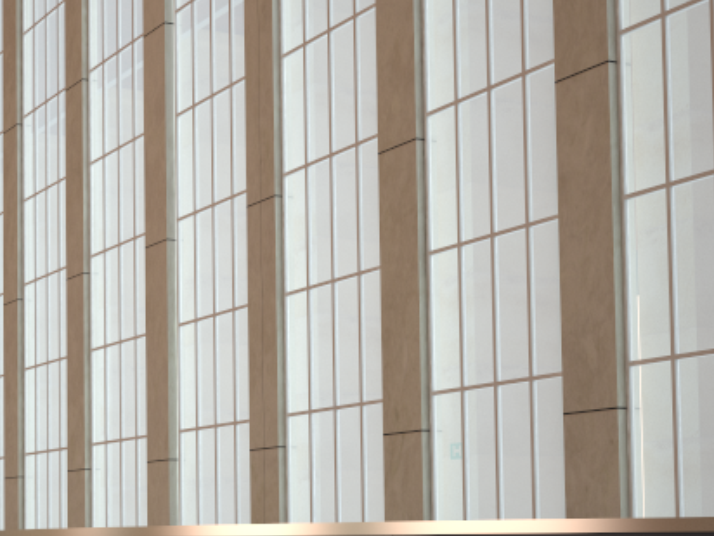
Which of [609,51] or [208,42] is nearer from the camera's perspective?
[609,51]

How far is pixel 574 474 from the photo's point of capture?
16066 mm

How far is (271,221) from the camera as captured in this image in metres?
21.7

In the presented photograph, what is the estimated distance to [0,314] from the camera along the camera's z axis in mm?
30942

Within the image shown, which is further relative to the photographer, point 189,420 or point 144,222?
point 144,222

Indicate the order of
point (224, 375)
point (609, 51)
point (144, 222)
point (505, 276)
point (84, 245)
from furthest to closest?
point (84, 245), point (144, 222), point (224, 375), point (505, 276), point (609, 51)

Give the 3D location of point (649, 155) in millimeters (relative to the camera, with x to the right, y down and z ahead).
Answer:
(2835, -1074, 15854)

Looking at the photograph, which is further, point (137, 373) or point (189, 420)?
point (137, 373)

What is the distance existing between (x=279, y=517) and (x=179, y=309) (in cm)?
463

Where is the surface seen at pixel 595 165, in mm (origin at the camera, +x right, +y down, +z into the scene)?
(2383, -1006, 16265)

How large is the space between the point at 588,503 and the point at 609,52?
179 inches

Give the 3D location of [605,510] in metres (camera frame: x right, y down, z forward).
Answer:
(2.48, 2.44, 15.63)

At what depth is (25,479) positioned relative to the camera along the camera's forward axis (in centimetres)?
2918

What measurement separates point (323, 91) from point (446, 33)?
8.84ft

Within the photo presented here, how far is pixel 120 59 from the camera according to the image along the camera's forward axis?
2672 cm

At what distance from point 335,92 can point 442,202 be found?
2977 mm

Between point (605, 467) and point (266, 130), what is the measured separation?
8.32m

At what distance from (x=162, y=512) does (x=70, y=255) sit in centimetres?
598

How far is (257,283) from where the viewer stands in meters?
21.9

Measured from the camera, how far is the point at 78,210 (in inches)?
1082

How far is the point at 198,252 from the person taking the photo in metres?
23.8

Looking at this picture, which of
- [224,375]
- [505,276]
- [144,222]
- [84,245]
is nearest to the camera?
[505,276]

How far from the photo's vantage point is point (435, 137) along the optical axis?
61.9ft
